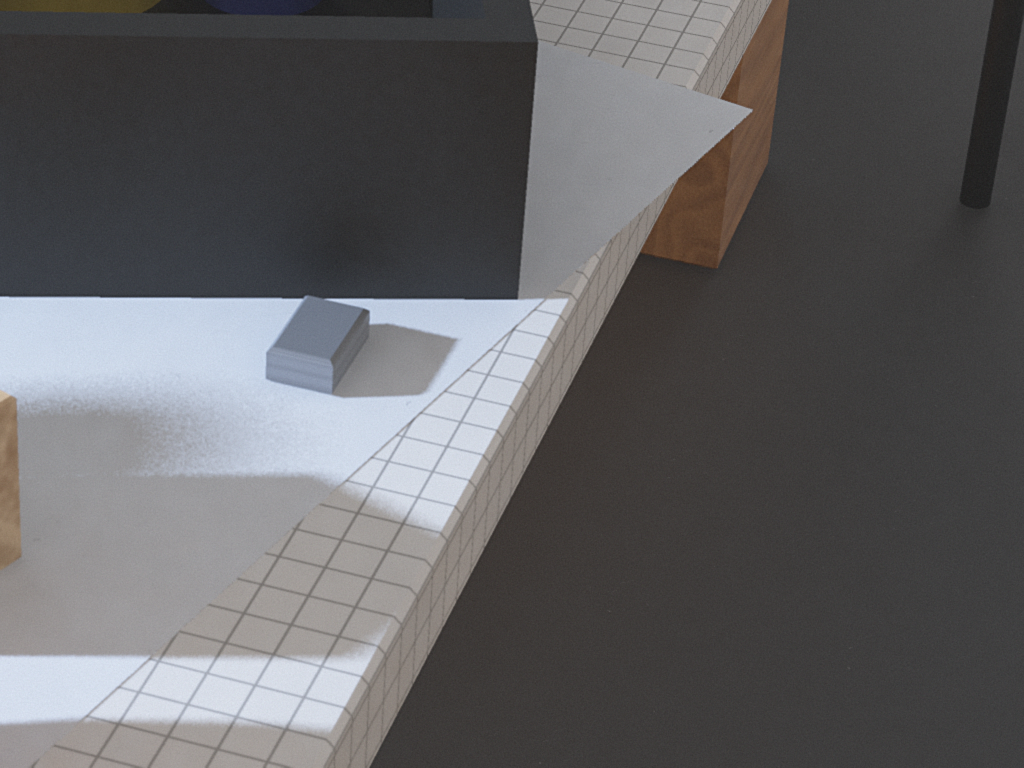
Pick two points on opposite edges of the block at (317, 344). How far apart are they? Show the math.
Actual span: about 1.9 cm
Opposite edges: (286, 324), (350, 365)
Apparent span = sqrt((350 - 286)^2 + (365 - 324)^2) = 76 px
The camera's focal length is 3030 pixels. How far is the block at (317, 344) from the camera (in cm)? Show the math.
Depth = focal length * actual span / apparent span = 3030 * 1.9 / 76 = 75.8 cm
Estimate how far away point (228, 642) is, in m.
0.662
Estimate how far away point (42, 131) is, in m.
0.744
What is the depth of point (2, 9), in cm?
87.5
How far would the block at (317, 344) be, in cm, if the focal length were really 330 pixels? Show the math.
Depth = focal length * actual span / apparent span = 330 * 1.9 / 76 = 8.2 cm
